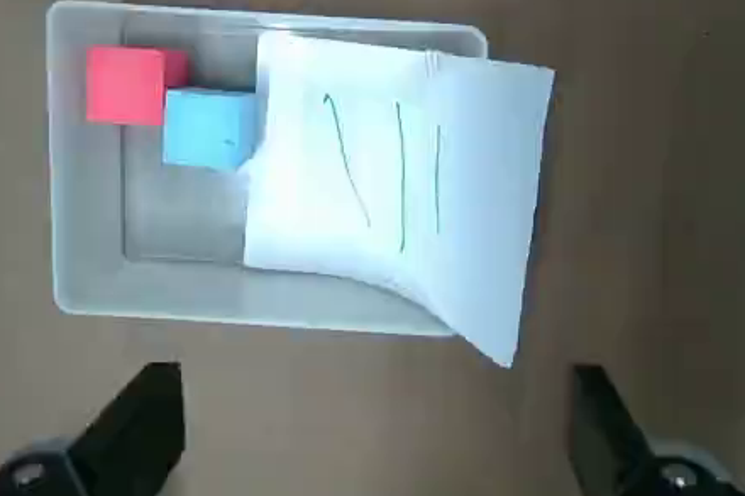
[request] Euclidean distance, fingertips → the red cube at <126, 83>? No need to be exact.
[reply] approximately 44 centimetres
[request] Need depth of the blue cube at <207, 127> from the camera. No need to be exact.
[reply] approximately 53 centimetres
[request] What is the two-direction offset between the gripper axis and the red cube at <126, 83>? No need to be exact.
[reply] left by 23 centimetres, up by 7 centimetres
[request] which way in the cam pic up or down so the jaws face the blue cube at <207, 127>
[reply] up
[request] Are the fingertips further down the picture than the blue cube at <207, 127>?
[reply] yes
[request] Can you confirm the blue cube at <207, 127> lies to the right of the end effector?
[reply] no
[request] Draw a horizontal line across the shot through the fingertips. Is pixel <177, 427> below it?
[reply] yes
